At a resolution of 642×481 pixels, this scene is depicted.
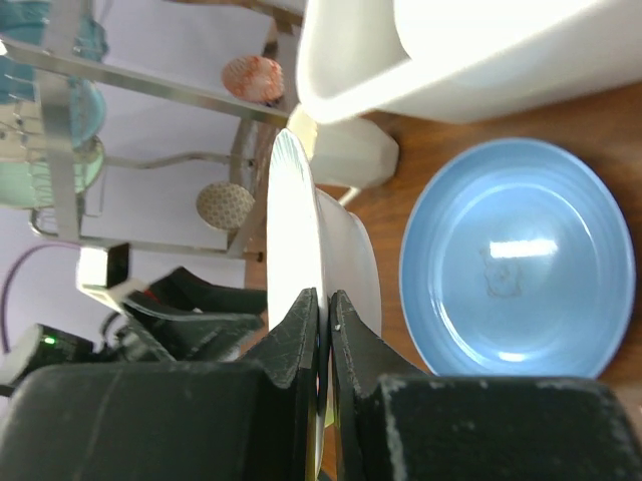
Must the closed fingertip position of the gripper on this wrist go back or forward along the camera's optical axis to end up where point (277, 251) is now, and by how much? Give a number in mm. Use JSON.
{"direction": "forward", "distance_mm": 87}

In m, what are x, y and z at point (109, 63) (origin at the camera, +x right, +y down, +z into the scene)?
(-0.478, -0.400, 0.851)

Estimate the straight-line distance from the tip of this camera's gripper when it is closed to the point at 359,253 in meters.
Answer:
0.027

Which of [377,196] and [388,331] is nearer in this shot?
[388,331]

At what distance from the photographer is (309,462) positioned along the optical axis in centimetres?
7.6

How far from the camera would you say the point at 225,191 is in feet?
2.649

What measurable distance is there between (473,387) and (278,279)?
209 mm

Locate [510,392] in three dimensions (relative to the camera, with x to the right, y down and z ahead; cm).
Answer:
(1.5, 1.2, 3.2)

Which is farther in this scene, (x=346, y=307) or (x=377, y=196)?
(x=377, y=196)

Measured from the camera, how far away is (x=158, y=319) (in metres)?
0.343

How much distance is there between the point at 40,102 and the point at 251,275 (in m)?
0.537

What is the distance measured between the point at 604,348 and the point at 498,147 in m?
0.153

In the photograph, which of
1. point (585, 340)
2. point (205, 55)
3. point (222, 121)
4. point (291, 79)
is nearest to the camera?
point (585, 340)

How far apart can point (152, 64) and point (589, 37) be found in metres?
0.920

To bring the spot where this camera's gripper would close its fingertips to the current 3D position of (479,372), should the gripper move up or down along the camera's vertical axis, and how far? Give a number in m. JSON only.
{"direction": "down", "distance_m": 0.082}

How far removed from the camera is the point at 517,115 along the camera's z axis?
0.314 meters

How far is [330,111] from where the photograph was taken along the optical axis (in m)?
0.274

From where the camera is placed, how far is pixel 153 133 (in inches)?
34.43

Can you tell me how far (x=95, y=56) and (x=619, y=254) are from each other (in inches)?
22.88

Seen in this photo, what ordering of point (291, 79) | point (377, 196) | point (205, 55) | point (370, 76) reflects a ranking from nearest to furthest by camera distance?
point (370, 76), point (377, 196), point (291, 79), point (205, 55)

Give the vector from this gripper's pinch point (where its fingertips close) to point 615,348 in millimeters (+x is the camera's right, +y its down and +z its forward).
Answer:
(156, 37, 61)

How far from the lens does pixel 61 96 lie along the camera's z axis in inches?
16.95

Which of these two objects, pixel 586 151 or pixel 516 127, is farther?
pixel 516 127

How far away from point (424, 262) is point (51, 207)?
1.992 ft

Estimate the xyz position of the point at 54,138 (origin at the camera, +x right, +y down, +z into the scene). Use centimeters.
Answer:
(-33.8, -13.3, 48.0)

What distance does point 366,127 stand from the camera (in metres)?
0.414

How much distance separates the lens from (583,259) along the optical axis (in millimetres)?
251
